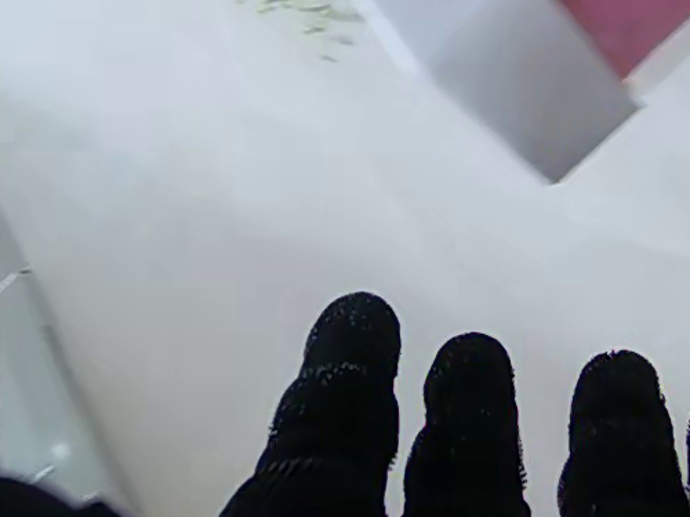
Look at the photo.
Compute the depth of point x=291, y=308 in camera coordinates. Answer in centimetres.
66.5 cm.
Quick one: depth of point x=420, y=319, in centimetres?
60.6 cm.
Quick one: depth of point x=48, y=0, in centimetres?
83.6 cm.
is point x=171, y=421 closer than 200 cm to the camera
Yes.
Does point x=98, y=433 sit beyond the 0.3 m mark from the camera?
Yes.
